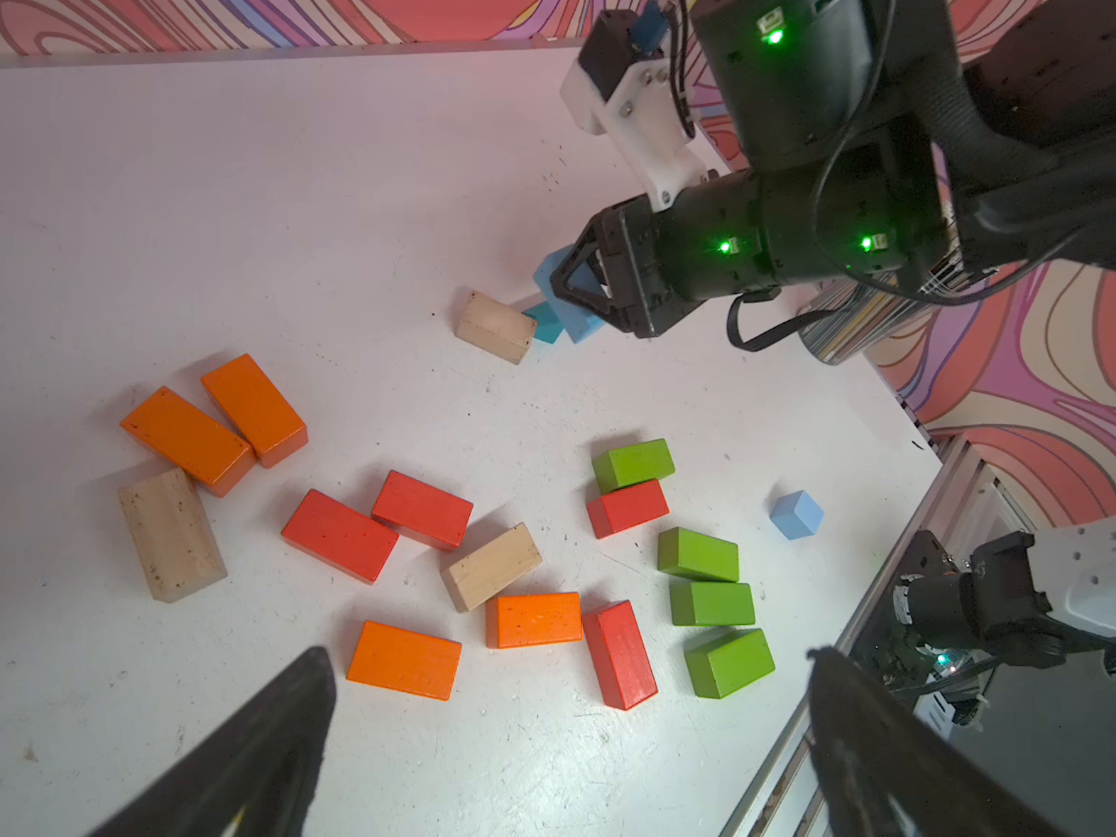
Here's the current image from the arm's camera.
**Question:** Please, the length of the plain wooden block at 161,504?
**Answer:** About 6.2 centimeters

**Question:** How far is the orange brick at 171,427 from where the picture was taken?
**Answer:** About 27.1 centimeters

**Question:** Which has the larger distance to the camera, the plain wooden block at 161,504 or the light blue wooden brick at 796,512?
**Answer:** The light blue wooden brick

